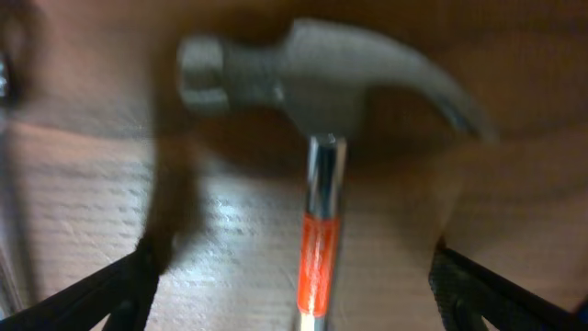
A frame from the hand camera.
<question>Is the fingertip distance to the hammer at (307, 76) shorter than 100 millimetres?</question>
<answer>yes</answer>
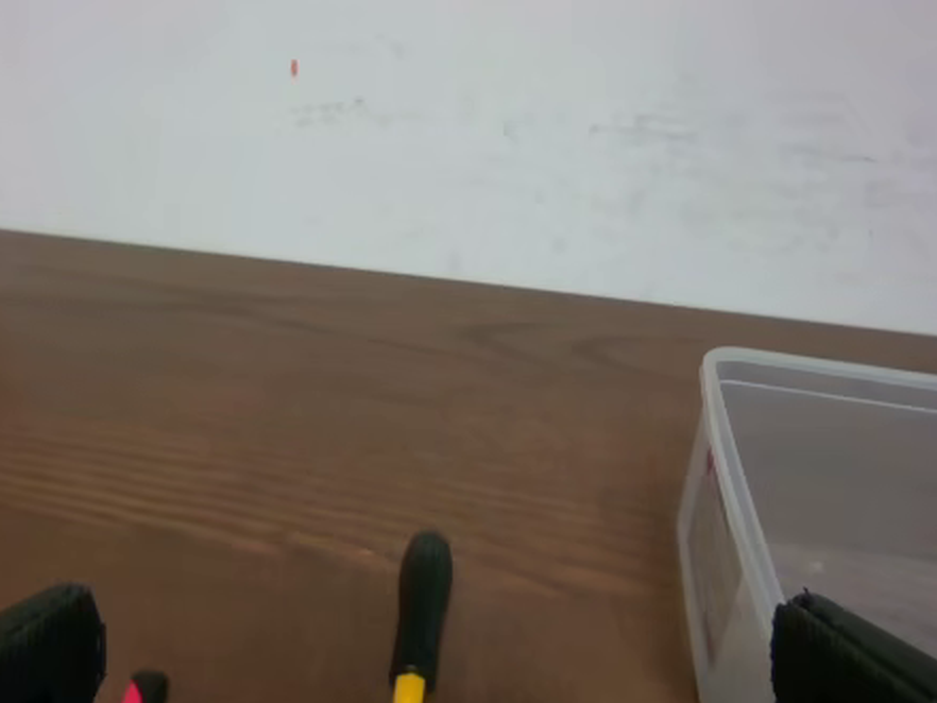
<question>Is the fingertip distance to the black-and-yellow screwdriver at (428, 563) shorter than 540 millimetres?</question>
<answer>yes</answer>
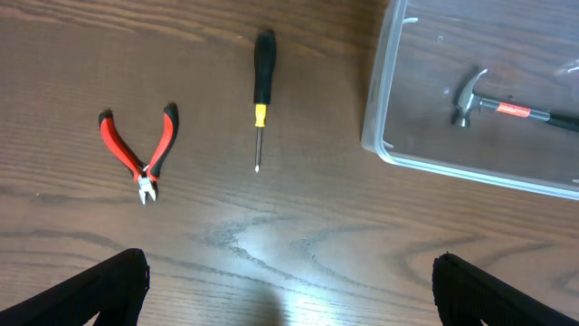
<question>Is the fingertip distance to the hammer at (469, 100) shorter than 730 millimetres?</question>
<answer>yes</answer>
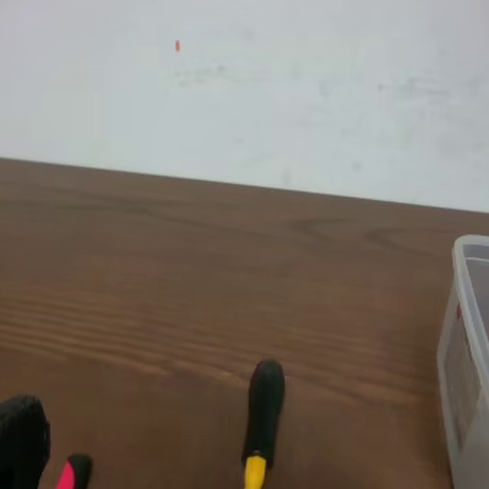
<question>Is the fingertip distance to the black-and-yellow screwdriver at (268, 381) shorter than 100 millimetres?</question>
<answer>no</answer>
